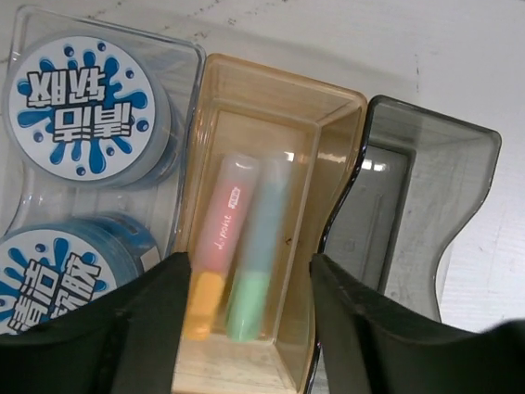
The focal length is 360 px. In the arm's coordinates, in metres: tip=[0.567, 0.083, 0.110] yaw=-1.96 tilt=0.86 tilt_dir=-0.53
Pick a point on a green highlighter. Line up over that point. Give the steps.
Green highlighter: at (252, 280)
Where the gripper would land: (235, 243)
Offset right in the image ≈ 0.010 m
Offset up in the image ≈ -0.023 m
Image right, in the arm's axes = (cos(yaw), sin(yaw)) = (cos(-1.96), sin(-1.96)) = (-0.379, -0.925)
Image up, in the arm's axes = (-sin(yaw), cos(yaw)) = (0.925, -0.379)
Move = offset right × image right + offset up × image up = 0.010 × (-0.379, -0.925) + (-0.023) × (0.925, -0.379) = (-0.025, -0.001) m
Goal = tip + move = (0.567, 0.083) + (-0.025, -0.001) = (0.542, 0.082) m
Length of the move = √((-0.025)² + (-0.001)²) = 0.025 m
Lined up before moving (within 0.02 m)? 0.025 ≥ 0.02, so no
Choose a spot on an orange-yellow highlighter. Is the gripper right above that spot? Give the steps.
Orange-yellow highlighter: at (239, 170)
Where the gripper would land: (235, 243)
Offset right in the image ≈ 0.003 m
Offset up in the image ≈ 0.045 m
Image right, in the arm's axes = (cos(yaw), sin(yaw)) = (cos(-1.96), sin(-1.96)) = (-0.379, -0.925)
Image up, in the arm's axes = (-sin(yaw), cos(yaw)) = (0.925, -0.379)
Move = offset right × image right + offset up × image up = 0.003 × (-0.379, -0.925) + 0.045 × (0.925, -0.379) = (0.040, -0.020) m
Goal = tip + move = (0.567, 0.083) + (0.040, -0.020) = (0.607, 0.063) m
Length of the move = √(0.040² + (-0.020)²) = 0.045 m
Lined up (within 0.02 m)? 0.045 ≥ 0.02, so no
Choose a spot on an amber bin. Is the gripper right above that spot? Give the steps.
Amber bin: at (256, 109)
Where the gripper would land: (235, 243)
Offset right in the image ≈ 0.015 m
Offset up in the image ≈ 0.083 m
Image right, in the arm's axes = (cos(yaw), sin(yaw)) = (cos(-1.96), sin(-1.96)) = (-0.379, -0.925)
Image up, in the arm's axes = (-sin(yaw), cos(yaw)) = (0.925, -0.379)
Move = offset right × image right + offset up × image up = 0.015 × (-0.379, -0.925) + 0.083 × (0.925, -0.379) = (0.071, -0.045) m
Goal = tip + move = (0.567, 0.083) + (0.071, -0.045) = (0.638, 0.038) m
Length of the move = √(0.071² + (-0.045)²) = 0.084 m
Lined up (within 0.02 m)? 0.084 ≥ 0.02, so no
